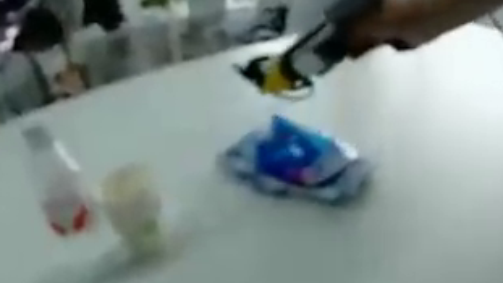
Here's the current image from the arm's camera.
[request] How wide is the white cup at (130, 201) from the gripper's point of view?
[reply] 55 millimeters
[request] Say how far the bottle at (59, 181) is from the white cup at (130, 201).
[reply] 71 millimeters
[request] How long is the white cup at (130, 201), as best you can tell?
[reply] 101 millimeters
